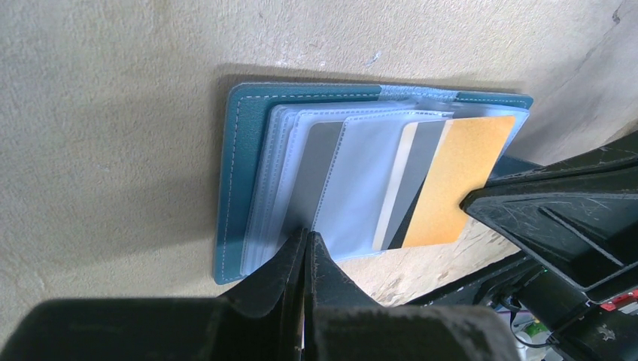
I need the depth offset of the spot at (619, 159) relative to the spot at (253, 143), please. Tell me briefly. 46 millimetres farther.
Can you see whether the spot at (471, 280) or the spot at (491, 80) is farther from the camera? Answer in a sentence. My answer is the spot at (471, 280).
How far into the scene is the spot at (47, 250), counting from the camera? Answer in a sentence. That's 108 millimetres.
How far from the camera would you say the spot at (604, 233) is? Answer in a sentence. The camera is 165 millimetres from the spot at (604, 233).
